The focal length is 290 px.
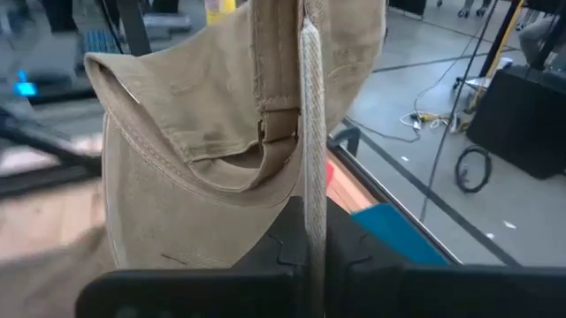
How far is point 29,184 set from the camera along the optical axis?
576mm

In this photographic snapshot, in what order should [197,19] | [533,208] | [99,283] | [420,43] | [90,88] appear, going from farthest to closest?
[420,43] → [533,208] → [197,19] → [90,88] → [99,283]

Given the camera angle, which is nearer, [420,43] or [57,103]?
[57,103]

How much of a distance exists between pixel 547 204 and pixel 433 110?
121.4 cm

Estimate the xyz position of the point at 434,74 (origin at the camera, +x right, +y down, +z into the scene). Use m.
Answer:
(1.844, -1.041, 3.407)

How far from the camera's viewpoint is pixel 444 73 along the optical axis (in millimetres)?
3445

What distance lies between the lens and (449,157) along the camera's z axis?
213.9 centimetres

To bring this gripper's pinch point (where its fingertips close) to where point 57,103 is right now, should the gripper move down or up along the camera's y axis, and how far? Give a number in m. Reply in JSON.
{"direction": "up", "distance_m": 0.190}

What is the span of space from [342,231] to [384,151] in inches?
88.83

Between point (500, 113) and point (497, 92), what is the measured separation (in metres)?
0.157

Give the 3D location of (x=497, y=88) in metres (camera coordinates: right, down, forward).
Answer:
(1.573, -0.528, 2.056)

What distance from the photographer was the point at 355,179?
631 mm

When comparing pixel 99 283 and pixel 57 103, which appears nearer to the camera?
pixel 99 283

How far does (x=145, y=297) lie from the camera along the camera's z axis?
3.6 centimetres

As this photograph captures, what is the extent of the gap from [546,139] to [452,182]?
26.16 inches

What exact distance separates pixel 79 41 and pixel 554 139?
2.677 metres

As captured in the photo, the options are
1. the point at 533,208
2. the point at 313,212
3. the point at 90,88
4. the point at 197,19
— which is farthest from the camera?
the point at 533,208

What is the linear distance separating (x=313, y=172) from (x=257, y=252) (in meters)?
0.028

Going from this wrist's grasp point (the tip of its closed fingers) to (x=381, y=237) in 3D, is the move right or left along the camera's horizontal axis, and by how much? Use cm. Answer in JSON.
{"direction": "right", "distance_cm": 16.7}

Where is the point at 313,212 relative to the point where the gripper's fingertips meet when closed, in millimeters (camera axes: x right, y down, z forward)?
(-2, -4, -30)

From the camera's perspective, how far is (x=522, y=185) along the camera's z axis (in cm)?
191.4

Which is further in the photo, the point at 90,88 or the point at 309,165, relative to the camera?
the point at 90,88

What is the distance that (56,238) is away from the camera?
1.611 feet

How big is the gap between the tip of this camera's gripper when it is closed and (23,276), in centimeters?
27.5

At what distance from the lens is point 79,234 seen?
50.0cm

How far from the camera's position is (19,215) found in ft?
1.735

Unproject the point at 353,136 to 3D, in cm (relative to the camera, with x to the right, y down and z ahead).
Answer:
(18.3, -6.3, 72.5)
